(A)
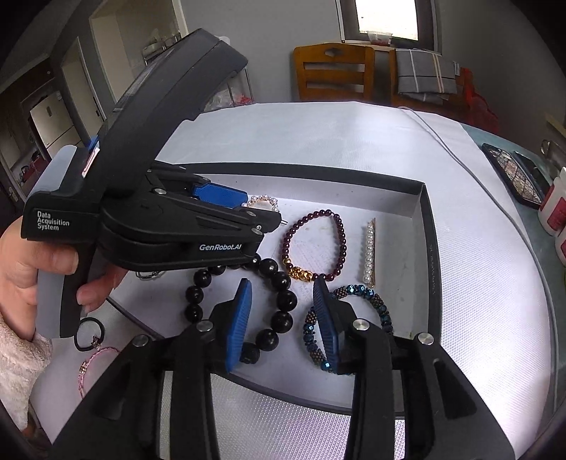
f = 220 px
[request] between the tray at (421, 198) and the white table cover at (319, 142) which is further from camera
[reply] white table cover
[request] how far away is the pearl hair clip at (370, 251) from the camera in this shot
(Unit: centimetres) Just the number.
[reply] 15.9
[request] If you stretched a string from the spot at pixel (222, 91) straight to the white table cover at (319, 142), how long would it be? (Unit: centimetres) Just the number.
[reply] 98.3
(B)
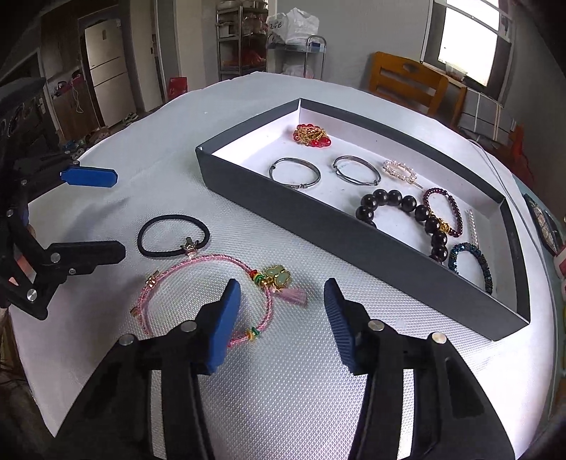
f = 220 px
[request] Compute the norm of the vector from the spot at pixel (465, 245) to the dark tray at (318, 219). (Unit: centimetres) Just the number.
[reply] 14.8
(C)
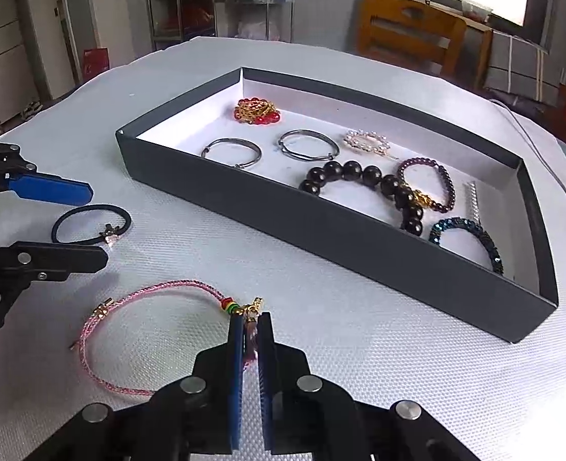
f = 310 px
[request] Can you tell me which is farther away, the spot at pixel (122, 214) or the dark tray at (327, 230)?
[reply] spot at pixel (122, 214)
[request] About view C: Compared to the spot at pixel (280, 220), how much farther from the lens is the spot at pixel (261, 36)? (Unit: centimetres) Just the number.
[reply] 89.8
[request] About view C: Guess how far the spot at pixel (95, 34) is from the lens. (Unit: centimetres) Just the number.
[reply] 164.2
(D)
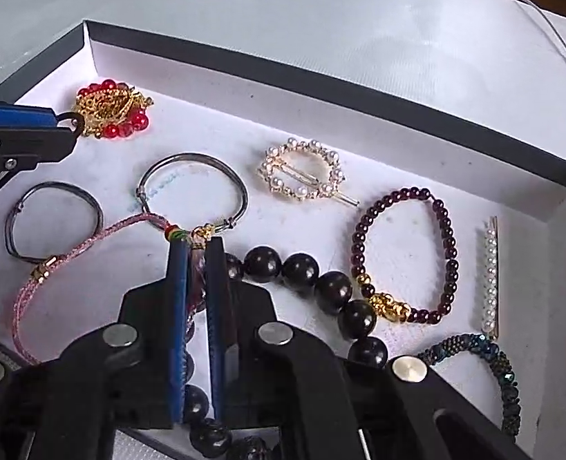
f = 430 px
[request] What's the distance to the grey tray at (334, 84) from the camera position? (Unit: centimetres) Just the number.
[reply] 19.4
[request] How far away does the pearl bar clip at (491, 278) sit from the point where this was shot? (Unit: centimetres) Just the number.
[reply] 18.1
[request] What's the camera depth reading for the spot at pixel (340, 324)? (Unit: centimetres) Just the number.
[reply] 15.9
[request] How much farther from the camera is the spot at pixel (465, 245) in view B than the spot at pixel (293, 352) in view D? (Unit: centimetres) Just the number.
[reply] 7.1
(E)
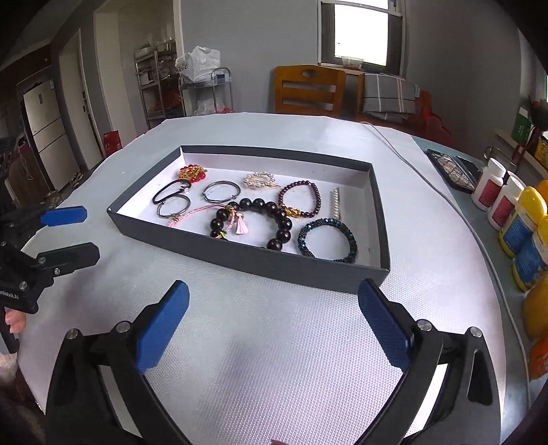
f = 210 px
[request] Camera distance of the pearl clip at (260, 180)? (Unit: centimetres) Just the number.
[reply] 28.8
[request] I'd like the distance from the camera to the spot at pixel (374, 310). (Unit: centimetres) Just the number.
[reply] 8.7
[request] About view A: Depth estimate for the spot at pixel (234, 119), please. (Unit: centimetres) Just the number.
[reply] 43.1
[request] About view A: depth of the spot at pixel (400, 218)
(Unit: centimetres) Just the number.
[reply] 17.8
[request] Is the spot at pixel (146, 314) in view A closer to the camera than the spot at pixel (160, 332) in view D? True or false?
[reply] false
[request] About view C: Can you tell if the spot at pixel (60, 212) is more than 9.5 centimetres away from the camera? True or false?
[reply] true
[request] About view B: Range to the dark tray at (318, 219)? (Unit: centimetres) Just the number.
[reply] 12.9
